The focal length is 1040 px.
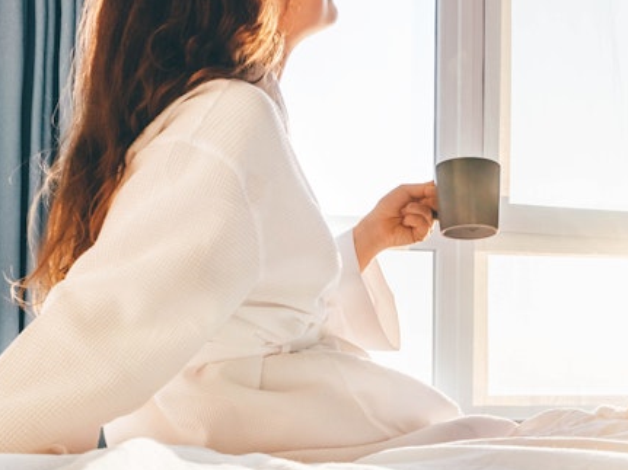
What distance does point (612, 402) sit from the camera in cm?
280

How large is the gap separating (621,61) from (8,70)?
1.60m

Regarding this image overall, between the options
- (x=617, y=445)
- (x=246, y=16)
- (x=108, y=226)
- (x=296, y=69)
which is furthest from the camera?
(x=296, y=69)

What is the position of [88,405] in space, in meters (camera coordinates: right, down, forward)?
(-0.21, 0.16, 0.98)

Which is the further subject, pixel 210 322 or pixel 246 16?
pixel 246 16

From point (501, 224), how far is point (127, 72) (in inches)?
62.1

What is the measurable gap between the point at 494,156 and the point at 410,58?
0.34 meters

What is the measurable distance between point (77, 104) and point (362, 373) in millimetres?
625

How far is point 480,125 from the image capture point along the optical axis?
2747mm

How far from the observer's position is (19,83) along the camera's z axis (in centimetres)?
226

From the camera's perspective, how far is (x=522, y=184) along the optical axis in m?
2.80

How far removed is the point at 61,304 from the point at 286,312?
0.31m

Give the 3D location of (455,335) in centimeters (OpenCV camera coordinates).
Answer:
(37, 26, 270)

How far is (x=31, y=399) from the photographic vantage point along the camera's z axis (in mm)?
976

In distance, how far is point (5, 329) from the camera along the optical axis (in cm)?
221

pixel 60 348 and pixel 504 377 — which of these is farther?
pixel 504 377

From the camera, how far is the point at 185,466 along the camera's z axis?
31.3 inches

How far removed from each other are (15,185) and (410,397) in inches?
49.6

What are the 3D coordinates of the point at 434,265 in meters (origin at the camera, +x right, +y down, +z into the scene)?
(0.32, 0.08, 2.73)

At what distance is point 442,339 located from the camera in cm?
270

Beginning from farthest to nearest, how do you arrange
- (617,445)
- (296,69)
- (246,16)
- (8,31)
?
(296,69)
(8,31)
(246,16)
(617,445)

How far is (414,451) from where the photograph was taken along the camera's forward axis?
0.98m

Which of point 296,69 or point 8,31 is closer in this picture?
point 8,31
